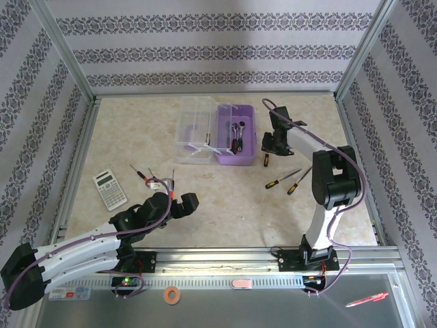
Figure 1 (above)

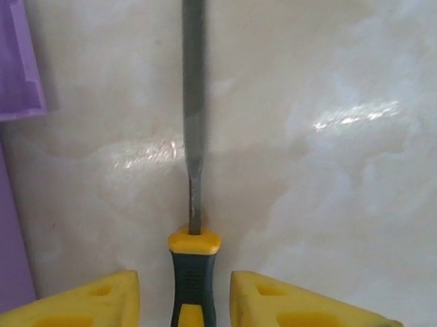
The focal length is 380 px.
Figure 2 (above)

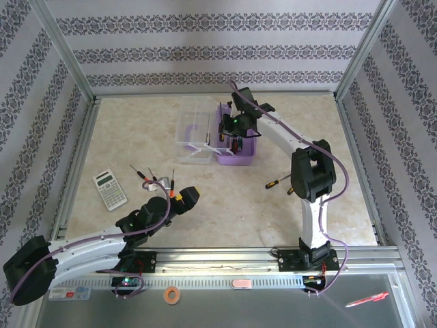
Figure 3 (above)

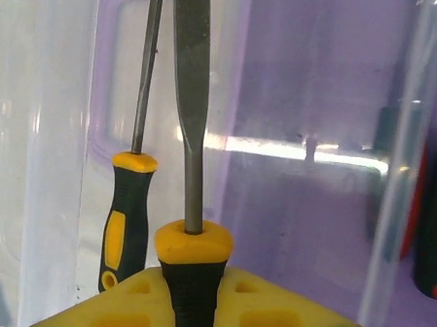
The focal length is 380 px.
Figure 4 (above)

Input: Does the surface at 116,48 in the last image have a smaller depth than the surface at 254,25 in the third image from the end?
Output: No
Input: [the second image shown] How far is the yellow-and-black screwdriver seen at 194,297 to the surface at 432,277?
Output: 7.7 cm
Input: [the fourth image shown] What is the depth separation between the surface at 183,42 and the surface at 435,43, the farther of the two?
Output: 8.5 cm
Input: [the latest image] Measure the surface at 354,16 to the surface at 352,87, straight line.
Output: 3.2 cm
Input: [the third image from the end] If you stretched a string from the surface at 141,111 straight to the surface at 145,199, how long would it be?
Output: 3.1 cm
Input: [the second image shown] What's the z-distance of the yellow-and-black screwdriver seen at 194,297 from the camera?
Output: 12.6 cm
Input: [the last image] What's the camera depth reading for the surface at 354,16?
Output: 17.8 cm
